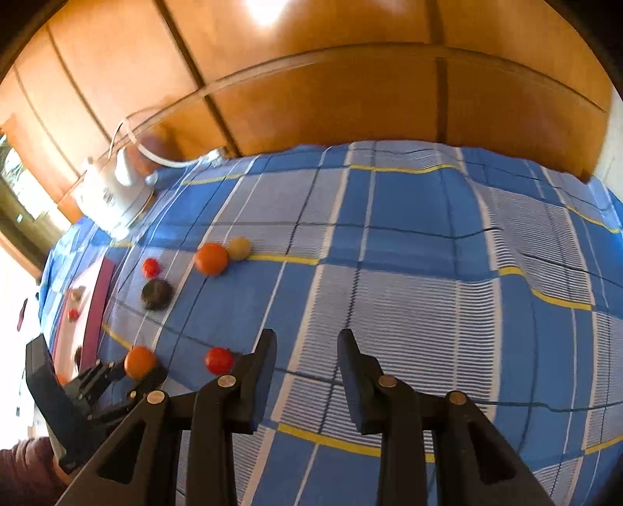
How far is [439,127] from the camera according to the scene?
284 mm

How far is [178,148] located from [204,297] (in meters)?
0.405

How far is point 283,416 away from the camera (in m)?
0.164

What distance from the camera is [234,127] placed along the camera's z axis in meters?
0.379

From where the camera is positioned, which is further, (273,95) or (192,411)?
(273,95)

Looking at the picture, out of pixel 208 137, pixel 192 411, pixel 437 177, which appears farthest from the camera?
pixel 208 137

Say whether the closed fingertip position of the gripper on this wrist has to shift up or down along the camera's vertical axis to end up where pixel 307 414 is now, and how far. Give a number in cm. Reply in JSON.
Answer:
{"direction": "down", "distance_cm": 7.3}

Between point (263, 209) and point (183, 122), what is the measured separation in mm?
308

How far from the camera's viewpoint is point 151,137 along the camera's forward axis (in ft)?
1.359

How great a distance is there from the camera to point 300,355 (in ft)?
0.626

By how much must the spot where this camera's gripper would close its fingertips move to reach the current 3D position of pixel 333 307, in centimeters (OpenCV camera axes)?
(2.2, -0.5, 7.8)

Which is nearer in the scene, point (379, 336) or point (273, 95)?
point (379, 336)

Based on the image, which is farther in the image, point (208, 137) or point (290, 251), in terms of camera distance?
point (208, 137)

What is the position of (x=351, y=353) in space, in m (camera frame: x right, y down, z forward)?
(0.019, 0.035, 0.097)

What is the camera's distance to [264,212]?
29.9 centimetres

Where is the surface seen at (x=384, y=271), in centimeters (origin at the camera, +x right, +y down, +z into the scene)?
(7.2, 0.0, 21.2)

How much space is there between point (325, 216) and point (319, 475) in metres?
0.255

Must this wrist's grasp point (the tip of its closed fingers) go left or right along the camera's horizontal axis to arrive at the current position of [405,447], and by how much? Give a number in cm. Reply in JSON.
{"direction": "right", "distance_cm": 2.5}

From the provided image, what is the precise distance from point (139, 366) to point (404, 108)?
1.580 ft

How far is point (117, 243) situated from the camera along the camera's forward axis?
40.1 cm

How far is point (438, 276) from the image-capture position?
19.4 cm

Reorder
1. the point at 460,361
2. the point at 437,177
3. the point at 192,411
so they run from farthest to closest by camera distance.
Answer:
the point at 437,177 > the point at 460,361 > the point at 192,411

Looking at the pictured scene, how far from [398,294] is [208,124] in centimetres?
44.9

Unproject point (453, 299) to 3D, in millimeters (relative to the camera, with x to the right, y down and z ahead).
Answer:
(127, 24, 179)

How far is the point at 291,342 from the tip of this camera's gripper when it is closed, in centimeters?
7.6

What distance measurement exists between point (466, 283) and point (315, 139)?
334 millimetres

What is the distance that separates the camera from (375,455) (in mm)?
129
